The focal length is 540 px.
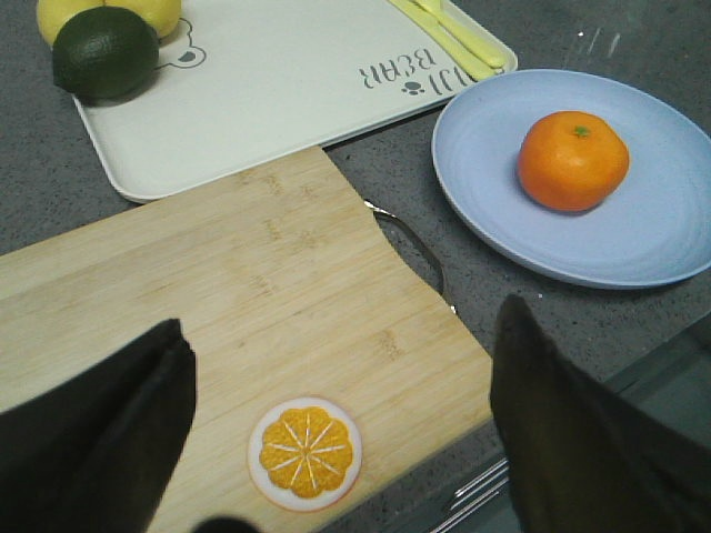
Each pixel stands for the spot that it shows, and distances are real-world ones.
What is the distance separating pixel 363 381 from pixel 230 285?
105mm

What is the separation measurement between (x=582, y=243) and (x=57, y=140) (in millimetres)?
413

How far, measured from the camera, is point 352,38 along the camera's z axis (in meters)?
0.541

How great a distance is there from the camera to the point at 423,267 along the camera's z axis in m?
0.379

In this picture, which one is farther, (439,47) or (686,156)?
(439,47)

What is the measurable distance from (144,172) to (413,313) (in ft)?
0.767

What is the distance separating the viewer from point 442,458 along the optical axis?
0.988ft

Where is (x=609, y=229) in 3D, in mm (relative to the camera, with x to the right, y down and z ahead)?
(185, -9, 402)

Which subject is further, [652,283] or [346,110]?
[346,110]

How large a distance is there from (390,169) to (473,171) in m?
0.066

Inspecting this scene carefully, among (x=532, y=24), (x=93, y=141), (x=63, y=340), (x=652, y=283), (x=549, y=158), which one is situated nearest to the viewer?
(x=63, y=340)

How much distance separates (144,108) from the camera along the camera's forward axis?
46.5cm

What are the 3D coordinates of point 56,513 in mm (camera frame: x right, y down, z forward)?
(-37, 34, 68)

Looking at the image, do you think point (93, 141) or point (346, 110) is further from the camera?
point (346, 110)

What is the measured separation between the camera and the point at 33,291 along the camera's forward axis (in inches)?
13.20

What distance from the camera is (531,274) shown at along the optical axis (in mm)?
379

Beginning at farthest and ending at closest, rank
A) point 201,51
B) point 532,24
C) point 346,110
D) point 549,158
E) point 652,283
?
point 532,24
point 201,51
point 346,110
point 549,158
point 652,283

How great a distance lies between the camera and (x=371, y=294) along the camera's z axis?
1.137 ft

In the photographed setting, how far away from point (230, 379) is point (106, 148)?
0.230 metres

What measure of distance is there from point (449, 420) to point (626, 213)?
0.732ft

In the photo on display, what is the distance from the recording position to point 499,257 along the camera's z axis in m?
0.388

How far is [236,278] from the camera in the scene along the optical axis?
0.350 metres

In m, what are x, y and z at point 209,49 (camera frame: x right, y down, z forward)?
(-0.139, -0.183, 0.520)
